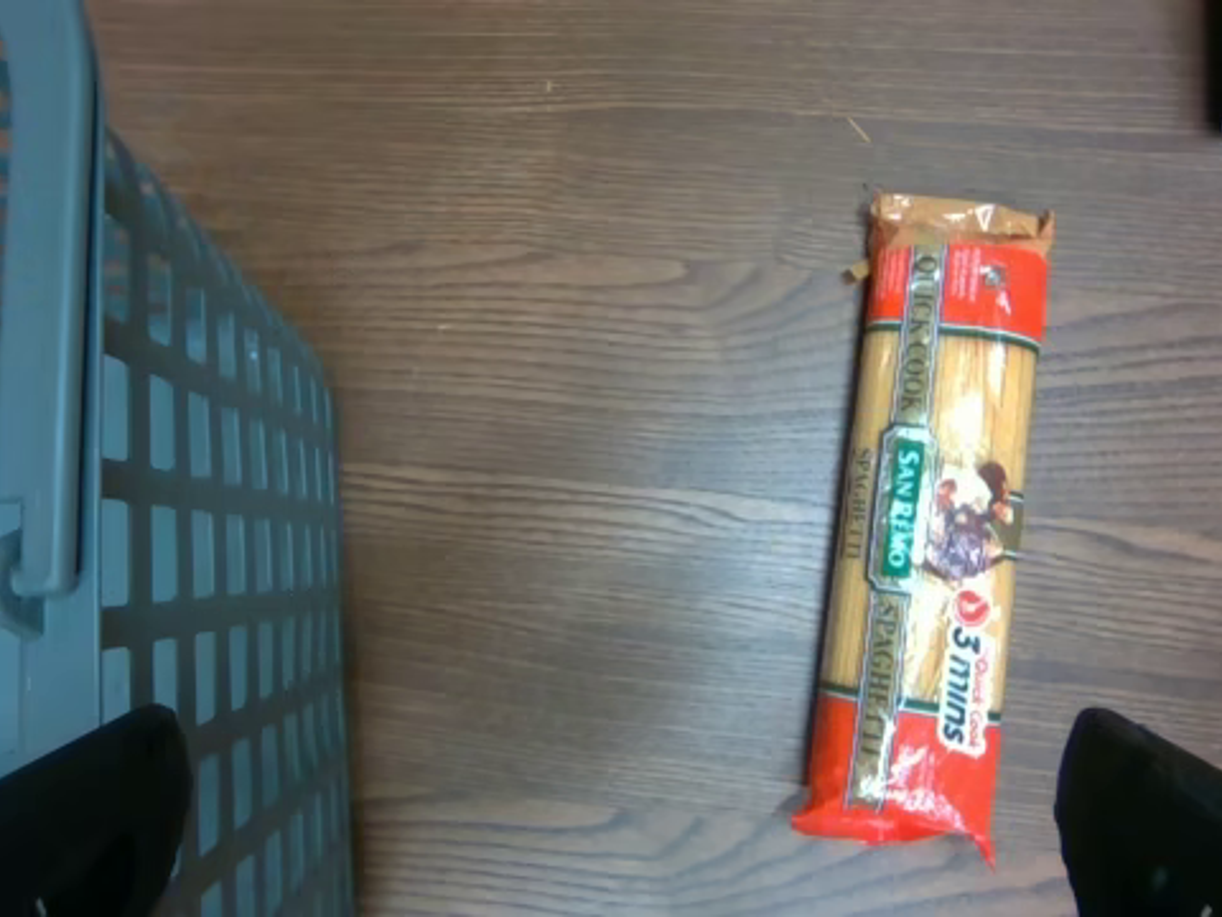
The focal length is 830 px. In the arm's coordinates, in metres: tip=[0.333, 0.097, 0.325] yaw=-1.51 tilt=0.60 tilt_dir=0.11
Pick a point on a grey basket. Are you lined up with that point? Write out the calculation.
Grey basket: at (67, 441)
Spot straight below the gripper: (632, 618)
Gap right in the image ≈ -0.111 m
Gap up in the image ≈ 0.046 m
Image right, in the arm's axes = (cos(yaw), sin(yaw)) = (cos(-1.51), sin(-1.51)) = (0.061, -0.998)
Image up, in the arm's axes = (-sin(yaw), cos(yaw)) = (0.998, 0.061)
Move = gap right × image right + gap up × image up = -0.111 × (0.061, -0.998) + 0.046 × (0.998, 0.061) = (0.039, 0.114) m
Goal = tip + move = (0.333, 0.097) + (0.039, 0.114) = (0.372, 0.211) m
Distance to move = √(0.039² + 0.114²) = 0.120 m
Lined up (within 0.02 m)? 0.120 ≥ 0.02, so no
